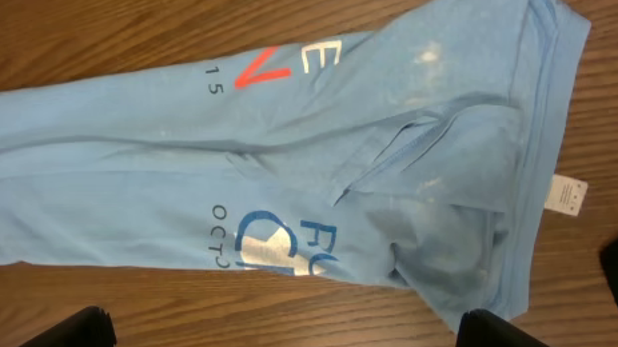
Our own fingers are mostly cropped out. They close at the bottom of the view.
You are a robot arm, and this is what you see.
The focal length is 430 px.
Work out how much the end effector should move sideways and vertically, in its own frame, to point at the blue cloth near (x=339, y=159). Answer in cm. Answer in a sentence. The in-plane displacement from the gripper axis to the blue cloth near (x=339, y=159) amounts to 4.5 cm right and 7.1 cm down.
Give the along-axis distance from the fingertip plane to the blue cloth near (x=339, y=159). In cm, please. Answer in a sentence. In the gripper's forward direction, the gap from the tips to the blue cloth near (x=339, y=159) measures 26.9 cm.
